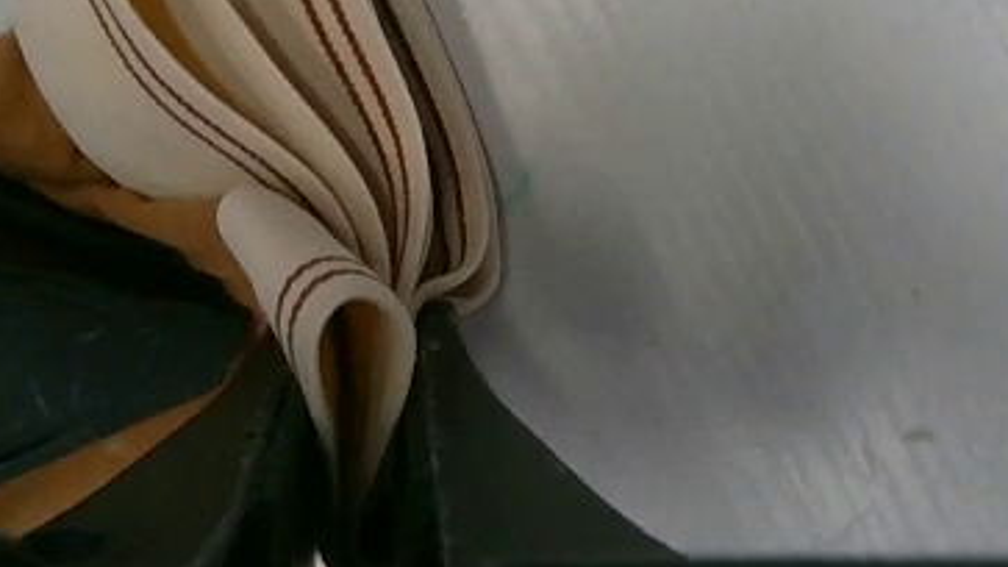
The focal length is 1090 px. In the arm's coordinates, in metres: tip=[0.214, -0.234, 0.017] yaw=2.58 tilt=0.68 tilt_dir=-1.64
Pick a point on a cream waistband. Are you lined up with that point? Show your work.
Cream waistband: at (337, 56)
Spot straight below the gripper: (405, 291)
Offset right in the image ≈ -0.003 m
Offset up in the image ≈ 0.036 m
Image right, in the arm's axes = (cos(yaw), sin(yaw)) = (cos(2.58), sin(2.58)) = (-0.846, 0.533)
Image up, in the arm's axes = (-sin(yaw), cos(yaw)) = (-0.533, -0.846)
Move = offset right · image right + offset up · image up = -0.003 · (-0.846, 0.533) + 0.036 · (-0.533, -0.846) = (-0.017, -0.032) m
Goal = tip + move = (0.214, -0.234) + (-0.017, -0.032) = (0.197, -0.266) m
Length of the move = √((-0.017)² + (-0.032)²) = 0.036 m
Lined up (within 0.02 m)? 0.036 ≥ 0.02, so no
